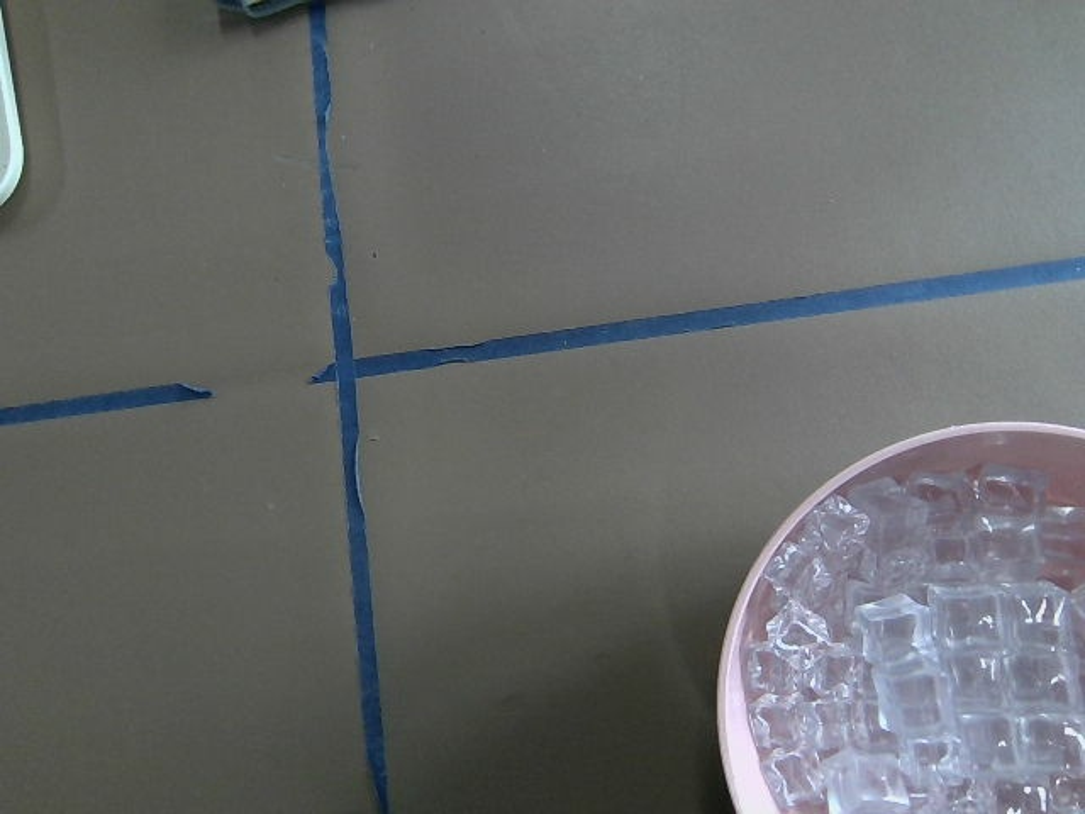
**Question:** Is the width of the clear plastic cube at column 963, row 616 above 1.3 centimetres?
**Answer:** yes

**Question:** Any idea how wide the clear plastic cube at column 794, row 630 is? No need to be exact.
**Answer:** 2 centimetres

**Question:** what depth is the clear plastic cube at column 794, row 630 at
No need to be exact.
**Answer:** 32 centimetres

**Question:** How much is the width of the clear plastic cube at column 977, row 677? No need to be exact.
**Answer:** 2 centimetres

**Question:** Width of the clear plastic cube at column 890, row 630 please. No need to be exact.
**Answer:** 3 centimetres

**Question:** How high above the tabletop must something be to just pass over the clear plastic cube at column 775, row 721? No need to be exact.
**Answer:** 5 centimetres

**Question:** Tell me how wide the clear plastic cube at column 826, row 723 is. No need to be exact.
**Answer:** 2 centimetres

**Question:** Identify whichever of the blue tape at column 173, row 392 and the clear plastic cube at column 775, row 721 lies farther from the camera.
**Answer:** the blue tape

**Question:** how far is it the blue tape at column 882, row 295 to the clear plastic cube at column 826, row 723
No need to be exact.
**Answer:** 20 centimetres

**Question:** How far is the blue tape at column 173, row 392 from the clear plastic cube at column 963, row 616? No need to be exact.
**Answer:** 39 centimetres

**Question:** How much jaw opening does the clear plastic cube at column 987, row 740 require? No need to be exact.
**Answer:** 2 centimetres

